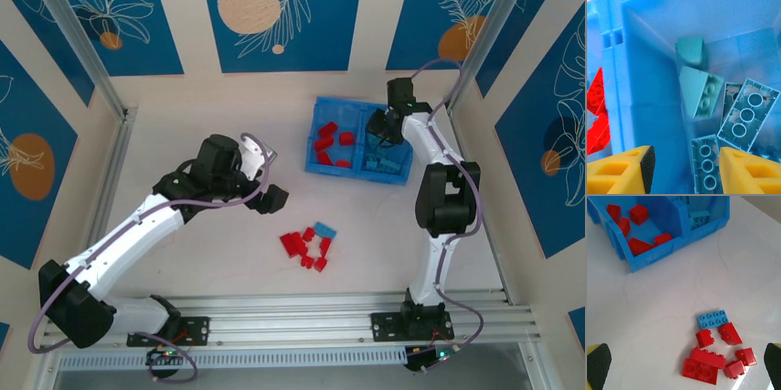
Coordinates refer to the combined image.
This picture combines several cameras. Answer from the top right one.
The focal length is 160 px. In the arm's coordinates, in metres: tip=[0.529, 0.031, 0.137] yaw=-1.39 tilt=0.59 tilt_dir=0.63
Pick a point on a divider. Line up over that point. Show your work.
Divider: at (616, 81)
Going straight down, the gripper lands at: (710, 129)
Error right in the picture ≈ -0.056 m
Error up in the picture ≈ 0.046 m
Picture right, in the arm's axes = (cos(yaw), sin(yaw)) = (cos(-1.39), sin(-1.39)) = (0.180, -0.984)
Picture up, in the arm's axes = (-sin(yaw), cos(yaw)) = (0.984, 0.180)
Move = error right × picture right + error up × picture up = -0.056 × (0.180, -0.984) + 0.046 × (0.984, 0.180) = (0.035, 0.063) m
New position = tip + move = (0.529, 0.031) + (0.035, 0.063) = (0.564, 0.094) m
Distance to move = √(0.035² + 0.063²) = 0.072 m
Lined up already (within 0.02 m)? 0.072 ≥ 0.02, so no
